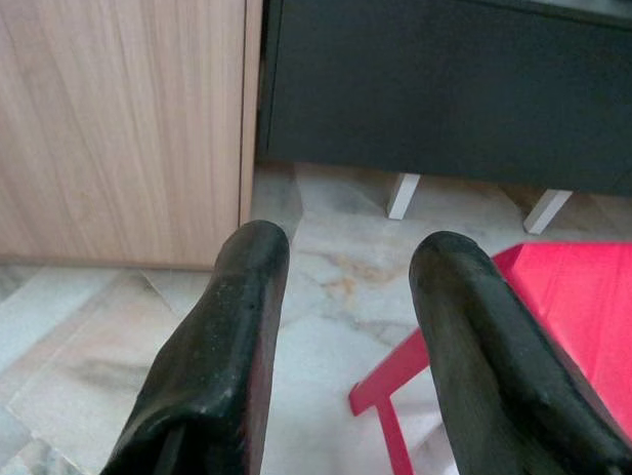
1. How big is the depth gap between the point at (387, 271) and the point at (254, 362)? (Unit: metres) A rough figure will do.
0.87 m.
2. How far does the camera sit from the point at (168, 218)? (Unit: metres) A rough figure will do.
Around 0.66 m.
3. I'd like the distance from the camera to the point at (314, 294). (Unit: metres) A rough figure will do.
0.86 m or so.
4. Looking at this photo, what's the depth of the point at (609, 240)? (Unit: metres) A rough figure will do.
It's 1.15 m away.
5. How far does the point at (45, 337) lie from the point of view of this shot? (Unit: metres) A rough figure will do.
0.71 m or so.
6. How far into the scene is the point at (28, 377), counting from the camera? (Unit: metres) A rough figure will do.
Somewhere near 0.67 m.
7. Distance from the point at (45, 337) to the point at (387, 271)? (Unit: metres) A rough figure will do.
roughly 0.66 m
